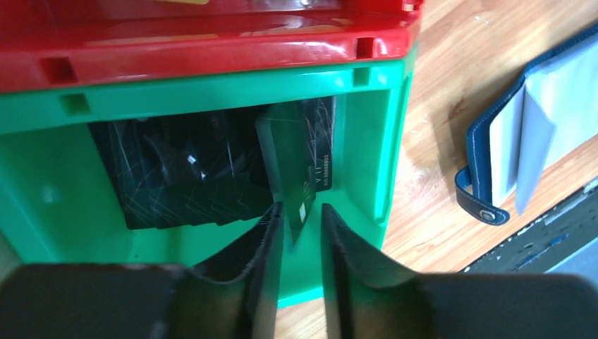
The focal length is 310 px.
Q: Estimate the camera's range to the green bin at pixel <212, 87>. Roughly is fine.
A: ~0.09 metres
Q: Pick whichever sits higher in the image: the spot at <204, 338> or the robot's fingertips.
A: the robot's fingertips
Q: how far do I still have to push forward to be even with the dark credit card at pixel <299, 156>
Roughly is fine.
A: ~0.03 metres
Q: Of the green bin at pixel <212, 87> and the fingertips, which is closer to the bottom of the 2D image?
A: the fingertips
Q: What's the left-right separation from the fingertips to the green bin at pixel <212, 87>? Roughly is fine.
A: left 0.03 metres
